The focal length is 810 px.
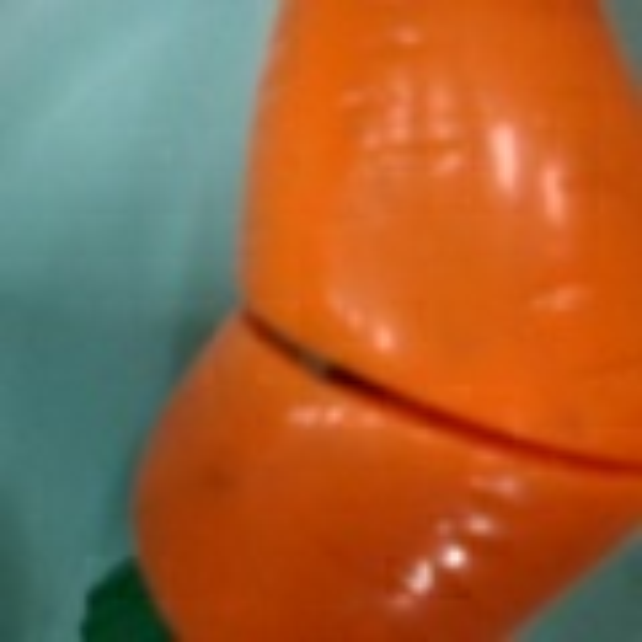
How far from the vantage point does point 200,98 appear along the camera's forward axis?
7.9cm

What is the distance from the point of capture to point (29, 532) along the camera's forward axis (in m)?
0.087

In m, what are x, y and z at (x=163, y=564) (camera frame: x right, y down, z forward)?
(-0.014, 0.017, 0.062)

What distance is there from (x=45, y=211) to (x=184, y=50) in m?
0.021

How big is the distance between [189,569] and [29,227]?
4.0 cm

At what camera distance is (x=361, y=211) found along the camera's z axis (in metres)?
0.051

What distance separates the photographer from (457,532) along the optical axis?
52mm

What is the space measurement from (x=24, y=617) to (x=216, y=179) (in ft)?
0.167

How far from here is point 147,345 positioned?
85mm

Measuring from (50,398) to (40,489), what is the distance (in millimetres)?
10

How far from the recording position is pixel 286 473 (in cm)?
5.3

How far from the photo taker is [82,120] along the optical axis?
0.078m

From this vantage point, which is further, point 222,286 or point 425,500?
point 222,286

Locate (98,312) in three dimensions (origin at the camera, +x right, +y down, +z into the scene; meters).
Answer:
(-0.025, -0.003, 0.083)

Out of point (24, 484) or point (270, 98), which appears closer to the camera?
point (270, 98)

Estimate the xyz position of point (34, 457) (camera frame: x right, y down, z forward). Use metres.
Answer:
(-0.033, 0.012, 0.086)

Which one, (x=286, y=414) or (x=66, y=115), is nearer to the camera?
(x=286, y=414)

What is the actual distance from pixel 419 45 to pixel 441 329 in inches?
0.69

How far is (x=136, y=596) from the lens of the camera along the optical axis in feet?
0.239

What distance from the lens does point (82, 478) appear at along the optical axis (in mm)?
88
